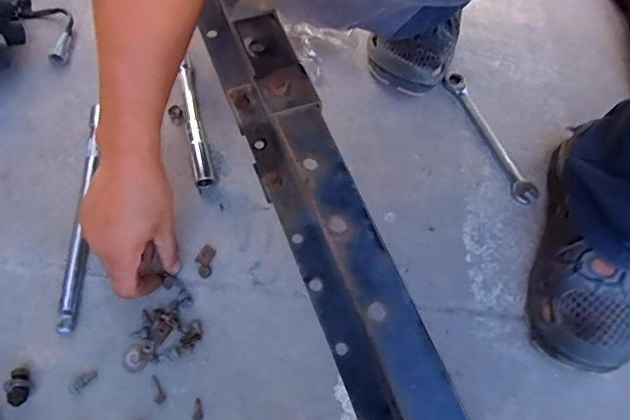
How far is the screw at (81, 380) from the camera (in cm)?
41.9
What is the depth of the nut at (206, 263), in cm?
47.2
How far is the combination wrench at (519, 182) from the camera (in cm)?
55.4
